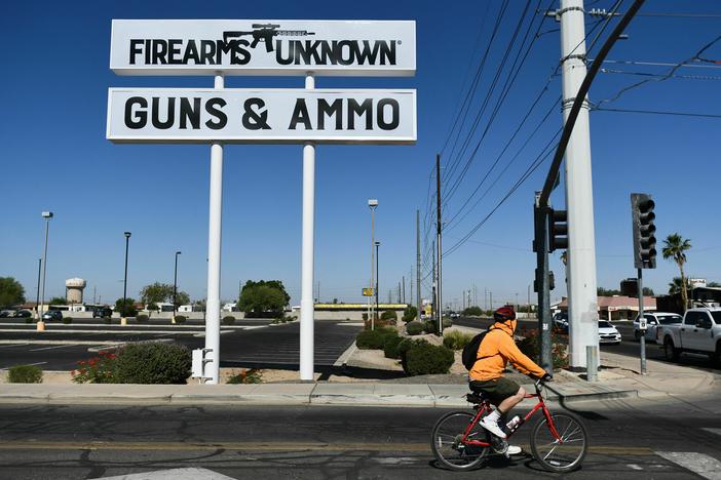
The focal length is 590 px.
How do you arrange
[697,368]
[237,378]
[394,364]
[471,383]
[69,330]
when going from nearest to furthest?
[471,383] < [237,378] < [697,368] < [394,364] < [69,330]

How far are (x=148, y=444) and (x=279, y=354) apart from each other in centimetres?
1834

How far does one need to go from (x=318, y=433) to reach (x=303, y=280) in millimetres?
6806

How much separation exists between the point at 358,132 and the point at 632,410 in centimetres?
914

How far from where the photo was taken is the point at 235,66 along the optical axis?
15.6 m

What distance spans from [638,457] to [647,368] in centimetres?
1298

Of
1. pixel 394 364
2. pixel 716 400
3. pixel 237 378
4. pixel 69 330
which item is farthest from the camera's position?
pixel 69 330

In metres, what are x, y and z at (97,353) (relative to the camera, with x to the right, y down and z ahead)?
(-11.18, 4.82, 25.09)

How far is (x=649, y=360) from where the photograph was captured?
22.4 metres

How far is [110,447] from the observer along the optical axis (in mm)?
7762

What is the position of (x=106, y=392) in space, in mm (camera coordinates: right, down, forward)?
(-5370, 3222, 12492)

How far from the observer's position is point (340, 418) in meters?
10.2

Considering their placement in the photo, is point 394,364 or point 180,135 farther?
point 394,364

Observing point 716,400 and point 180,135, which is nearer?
point 716,400

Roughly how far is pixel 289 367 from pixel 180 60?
34.4 ft

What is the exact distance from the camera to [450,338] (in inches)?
1107

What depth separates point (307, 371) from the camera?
15.4m

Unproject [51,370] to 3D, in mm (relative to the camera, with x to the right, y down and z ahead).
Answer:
(-9826, 4169, 18828)

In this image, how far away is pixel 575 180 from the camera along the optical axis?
18125 millimetres

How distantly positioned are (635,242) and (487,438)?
38.7ft

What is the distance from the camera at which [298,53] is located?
15.7 m

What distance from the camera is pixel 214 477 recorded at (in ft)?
20.8

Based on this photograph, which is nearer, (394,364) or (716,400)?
(716,400)
